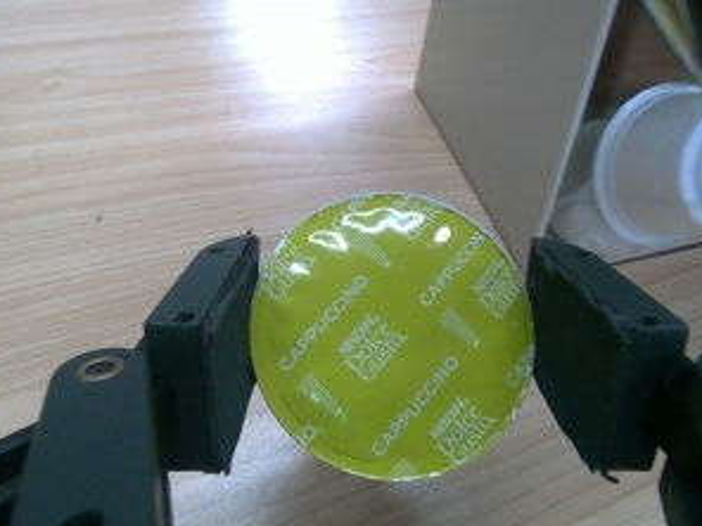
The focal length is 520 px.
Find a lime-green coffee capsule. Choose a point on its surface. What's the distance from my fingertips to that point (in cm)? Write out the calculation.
Where the fingertips would meet: at (383, 262), depth ≈ 10.8 cm
Lime-green coffee capsule: at (392, 337), depth ≈ 8.4 cm
Ahead = object depth - fingertip depth = 8.4 - 10.8 = -2.4 cm
Right of the fingertips ≈ 0.0 cm
Down from the fingertips ≈ 1.3 cm
Distance = sqrt(ahead^2 + right^2 + down^2) = sqrt((-2.4)^2 + 0.0^2 + 1.3^2) = 2.7 cm
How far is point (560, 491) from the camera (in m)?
0.157
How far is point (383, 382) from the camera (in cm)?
8.2
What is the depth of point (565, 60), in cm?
15.6
